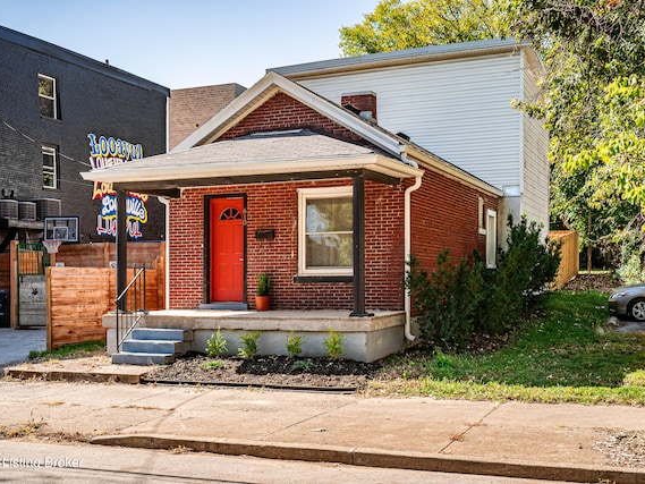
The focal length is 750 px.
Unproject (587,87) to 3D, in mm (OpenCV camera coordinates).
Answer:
(5455, -3171, 15435)

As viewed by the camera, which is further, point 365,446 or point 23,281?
point 23,281

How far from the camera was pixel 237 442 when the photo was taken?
25.3 feet

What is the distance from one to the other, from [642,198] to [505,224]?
43.5ft

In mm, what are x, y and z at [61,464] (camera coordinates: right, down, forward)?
(-2470, 2105, 7092)

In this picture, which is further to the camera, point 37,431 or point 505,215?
point 505,215

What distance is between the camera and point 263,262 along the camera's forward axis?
15191 mm

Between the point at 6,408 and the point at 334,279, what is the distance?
6.60 metres

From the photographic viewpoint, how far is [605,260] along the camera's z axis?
36.9 metres

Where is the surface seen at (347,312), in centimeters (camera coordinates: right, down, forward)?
(46, 131, 1397)

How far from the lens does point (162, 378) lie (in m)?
12.0

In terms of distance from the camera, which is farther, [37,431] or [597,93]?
[597,93]

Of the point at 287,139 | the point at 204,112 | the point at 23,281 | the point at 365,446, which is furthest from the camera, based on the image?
the point at 204,112

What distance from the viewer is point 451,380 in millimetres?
11070

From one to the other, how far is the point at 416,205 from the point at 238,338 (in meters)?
4.33

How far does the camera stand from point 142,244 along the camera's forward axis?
21.9 m

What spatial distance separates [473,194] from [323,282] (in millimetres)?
5854

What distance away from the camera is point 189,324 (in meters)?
13.6

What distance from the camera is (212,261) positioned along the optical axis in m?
15.8

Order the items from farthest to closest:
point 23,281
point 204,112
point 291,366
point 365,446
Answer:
point 204,112, point 23,281, point 291,366, point 365,446

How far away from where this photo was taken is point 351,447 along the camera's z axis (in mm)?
7419

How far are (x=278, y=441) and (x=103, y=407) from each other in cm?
328

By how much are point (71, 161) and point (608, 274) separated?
21.9 metres
